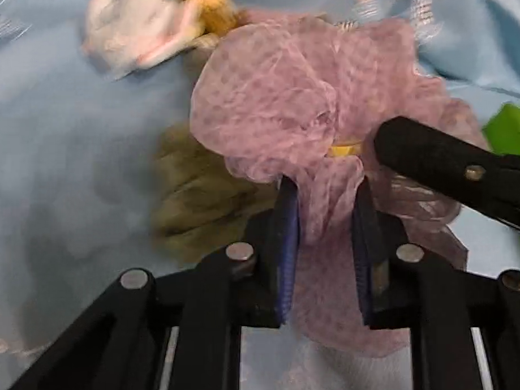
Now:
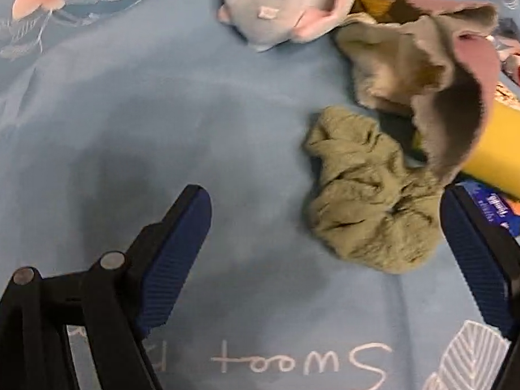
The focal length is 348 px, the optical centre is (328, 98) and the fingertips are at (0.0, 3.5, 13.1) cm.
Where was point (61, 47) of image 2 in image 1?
out of view
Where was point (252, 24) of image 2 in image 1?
[104, 55]
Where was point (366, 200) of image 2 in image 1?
[198, 211]
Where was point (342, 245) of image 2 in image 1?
[180, 252]
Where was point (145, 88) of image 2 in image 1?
[21, 120]
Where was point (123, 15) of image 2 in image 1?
[5, 51]
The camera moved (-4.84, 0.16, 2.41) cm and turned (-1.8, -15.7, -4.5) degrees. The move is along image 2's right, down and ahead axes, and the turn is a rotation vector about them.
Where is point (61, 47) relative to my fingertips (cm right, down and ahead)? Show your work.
Match in image 1: out of view, so can't triangulate
Depth: about 19.6 cm
Right of the camera: about -19.4 cm
Down from the camera: about -3.7 cm
From the fingertips = (right, down, depth) - fingertips = (-19.4, -3.7, 19.6) - (0.0, 3.5, 13.1) = (-19.4, -7.2, 6.5) cm
Is that point where the fingertips would close? no
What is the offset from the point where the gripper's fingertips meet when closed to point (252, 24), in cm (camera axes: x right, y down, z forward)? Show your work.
Match in image 1: (104, 55)
Lens distortion: too large to triangulate
Depth: about 25.3 cm
Right of the camera: about -5.7 cm
Down from the camera: about -5.6 cm
From the fingertips = (right, down, depth) - fingertips = (-5.7, -5.6, 25.3) - (0.0, 3.5, 13.1) = (-5.7, -9.1, 12.2) cm
Is that point where the fingertips would close? no
